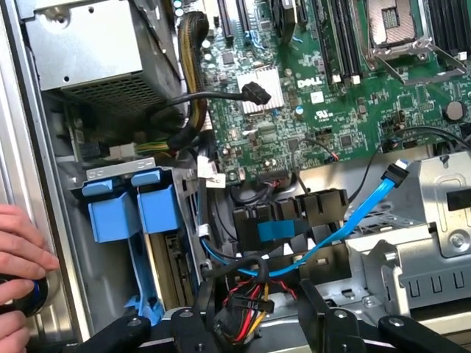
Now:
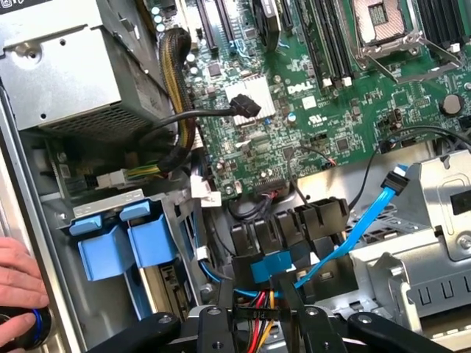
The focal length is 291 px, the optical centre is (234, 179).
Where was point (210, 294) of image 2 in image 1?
[209, 272]
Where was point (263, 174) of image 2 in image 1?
[267, 163]
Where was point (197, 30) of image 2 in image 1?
[214, 18]
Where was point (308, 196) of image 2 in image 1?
[309, 189]
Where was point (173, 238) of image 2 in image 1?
[180, 208]
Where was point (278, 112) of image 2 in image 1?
[286, 105]
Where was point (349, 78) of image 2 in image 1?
[358, 76]
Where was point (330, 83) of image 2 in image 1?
[339, 80]
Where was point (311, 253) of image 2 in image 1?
[309, 239]
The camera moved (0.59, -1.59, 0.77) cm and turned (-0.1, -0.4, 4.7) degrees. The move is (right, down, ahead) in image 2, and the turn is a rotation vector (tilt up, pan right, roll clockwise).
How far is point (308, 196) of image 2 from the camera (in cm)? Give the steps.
Match in image 1: (309, 189)
Lens distortion: small
With the camera's turn undone = (309, 189) rotated by (0.1, 0.4, -4.7) degrees = (312, 182)
Parallax in y = 182 − 196 = -14 px
Pixels from centre = 182 − 179 = 3 px
Depth = (focal length × move down − pixels from centre × move ahead) / parallax = (291 × (-1.59) − 3 × 0.77) / (-14) = (-462.69 − 2.31) / (-14) = -465 / (-14) = 33.2 cm
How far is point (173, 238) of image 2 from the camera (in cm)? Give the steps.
Match in image 1: (180, 208)
Lens distortion: small
With the camera's turn undone = (180, 208) rotated by (0.1, 0.4, -4.7) degrees = (185, 212)
Parallax in y = 212 − 238 = -26 px
Pixels from centre = 212 − 179 = 33 px
Depth = (focal length × move down − pixels from centre × move ahead) / parallax = (291 × (-1.59) − 33 × 0.77) / (-26) = (-462.69 − 25.41) / (-26) = -488.1 / (-26) = 18.8 cm
